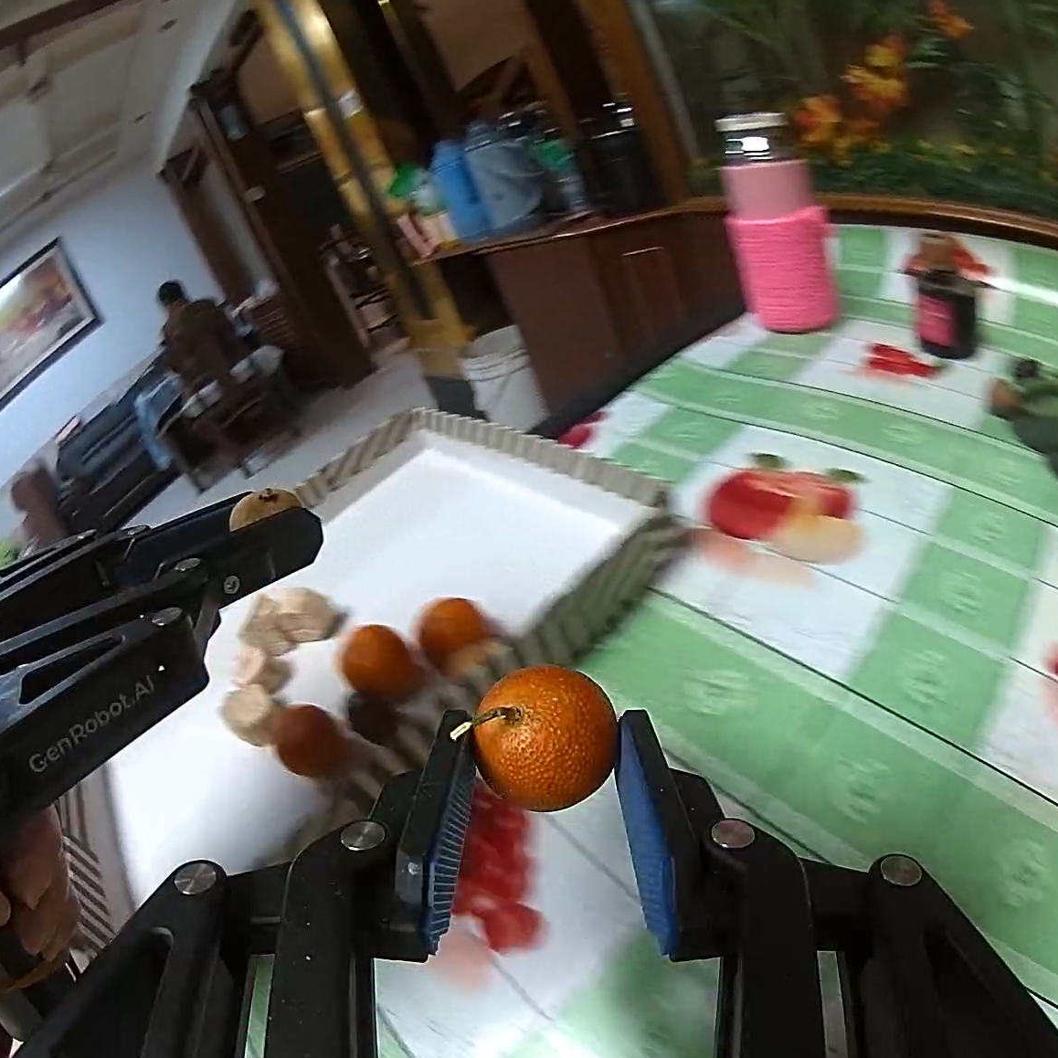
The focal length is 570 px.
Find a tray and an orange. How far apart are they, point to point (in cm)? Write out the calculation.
Tray: at (547, 535), depth ~ 29.3 cm
Orange: at (547, 750), depth ~ 10.5 cm
Offset in the image plane ~ 5.8 cm
Depth offset = 29.3 - 10.5 = 18.8 cm
Straight-line distance = sqrt(offset in the image plane**2 + depth offset**2) = sqrt(5.8**2 + 18.8**2) = 19.7 cm
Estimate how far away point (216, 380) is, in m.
2.661
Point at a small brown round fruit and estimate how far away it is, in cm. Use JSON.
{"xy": [309, 742], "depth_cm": 21.4}
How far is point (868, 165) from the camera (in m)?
0.775
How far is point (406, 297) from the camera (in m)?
2.058
